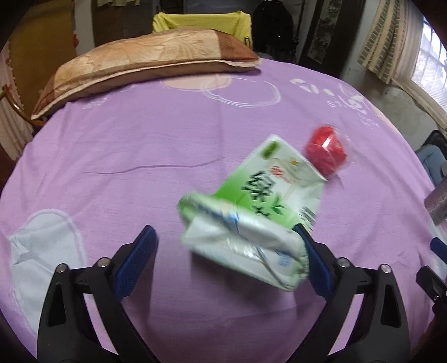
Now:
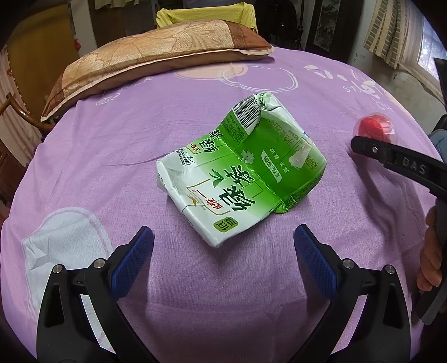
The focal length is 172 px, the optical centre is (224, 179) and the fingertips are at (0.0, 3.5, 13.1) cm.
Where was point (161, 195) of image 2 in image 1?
[128, 206]
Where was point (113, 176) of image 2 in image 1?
[90, 184]
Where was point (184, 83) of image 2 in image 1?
[167, 93]
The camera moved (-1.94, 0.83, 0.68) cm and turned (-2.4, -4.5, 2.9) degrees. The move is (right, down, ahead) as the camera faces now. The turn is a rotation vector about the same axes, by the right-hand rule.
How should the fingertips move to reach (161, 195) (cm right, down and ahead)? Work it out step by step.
Same point in image 1: (128, 206)
Lens distortion: too large to triangulate
Depth ≈ 13.1 cm
Right of the camera ≈ -5.0 cm
Down from the camera ≈ 1.2 cm
From the fingertips = (right, down, depth) − fingertips = (-5.0, 1.2, 13.1) − (0.0, 3.5, 13.1) = (-5.0, -2.3, 0.0) cm
Between the fingers? no
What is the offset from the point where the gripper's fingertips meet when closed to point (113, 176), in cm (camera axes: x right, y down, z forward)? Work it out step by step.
Same point in image 1: (90, 184)
Lens distortion: too large to triangulate
Depth ≈ 14.3 cm
Right of the camera ≈ -10.9 cm
Down from the camera ≈ -0.3 cm
From the fingertips = (right, down, depth) − fingertips = (-10.9, -0.3, 14.3) − (0.0, 3.5, 13.1) = (-10.9, -3.8, 1.2) cm
Between the fingers? no
